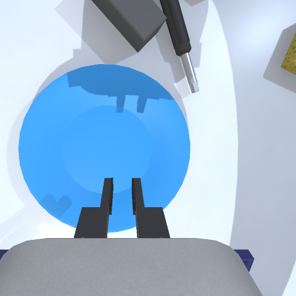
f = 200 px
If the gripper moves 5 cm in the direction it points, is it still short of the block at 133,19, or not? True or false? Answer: true
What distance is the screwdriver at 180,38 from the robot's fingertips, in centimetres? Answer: about 16 cm
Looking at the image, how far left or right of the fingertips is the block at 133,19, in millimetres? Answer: right by 11 mm
